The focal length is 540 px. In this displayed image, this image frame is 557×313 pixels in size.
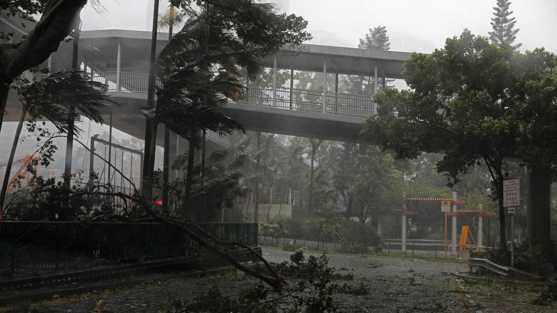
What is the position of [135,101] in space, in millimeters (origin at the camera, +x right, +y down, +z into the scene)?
(-6991, -2724, 26406)

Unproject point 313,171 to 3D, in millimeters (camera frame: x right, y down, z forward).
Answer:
(3010, 1311, 46375)

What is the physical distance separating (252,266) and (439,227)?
39.8 meters

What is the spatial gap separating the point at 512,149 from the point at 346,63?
11.6 metres

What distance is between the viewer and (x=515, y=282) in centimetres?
1512

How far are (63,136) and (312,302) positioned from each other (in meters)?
8.97

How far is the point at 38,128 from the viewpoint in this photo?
1348cm

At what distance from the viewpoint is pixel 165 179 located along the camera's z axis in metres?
17.3

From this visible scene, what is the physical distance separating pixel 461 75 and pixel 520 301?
9514mm

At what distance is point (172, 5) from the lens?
11773 millimetres

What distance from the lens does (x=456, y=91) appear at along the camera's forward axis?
60.4 ft

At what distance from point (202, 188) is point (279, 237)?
65.6 feet

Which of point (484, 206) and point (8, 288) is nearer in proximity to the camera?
point (8, 288)

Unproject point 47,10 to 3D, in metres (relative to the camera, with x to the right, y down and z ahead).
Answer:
(-4.03, -2.55, 9.40)

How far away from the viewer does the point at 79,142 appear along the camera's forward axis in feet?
40.1

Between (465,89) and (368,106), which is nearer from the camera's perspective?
(465,89)

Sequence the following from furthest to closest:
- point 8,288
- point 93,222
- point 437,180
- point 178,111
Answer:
point 437,180 → point 178,111 → point 93,222 → point 8,288

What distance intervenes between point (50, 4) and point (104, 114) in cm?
2202

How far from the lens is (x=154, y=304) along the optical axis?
336 inches

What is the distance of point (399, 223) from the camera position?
51375mm

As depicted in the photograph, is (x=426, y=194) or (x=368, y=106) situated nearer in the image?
(x=368, y=106)

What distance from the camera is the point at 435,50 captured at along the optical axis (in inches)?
730

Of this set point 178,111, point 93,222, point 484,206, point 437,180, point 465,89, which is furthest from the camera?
point 437,180
